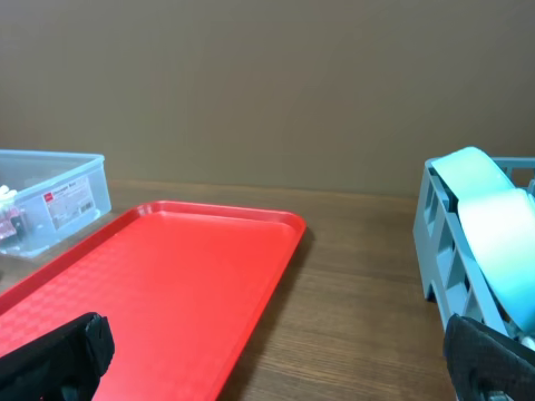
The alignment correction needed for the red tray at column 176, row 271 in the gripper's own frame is 0.13 meters left and 0.20 meters down.
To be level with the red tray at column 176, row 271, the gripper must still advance 0.30 meters.
